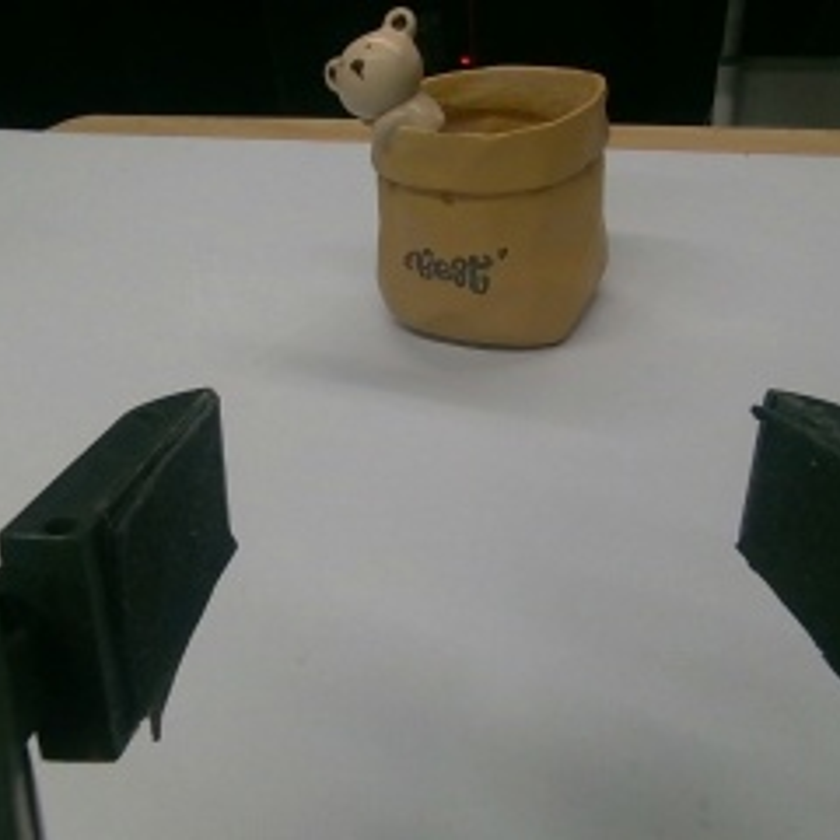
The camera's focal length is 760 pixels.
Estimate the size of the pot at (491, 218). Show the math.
Real size ≈ 10.1 cm
Edges: (490, 68), (490, 344)
Size in pixels = 344 - 68 = 276 px
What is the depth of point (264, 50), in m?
1.477
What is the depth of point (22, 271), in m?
0.386
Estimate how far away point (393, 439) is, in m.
0.240
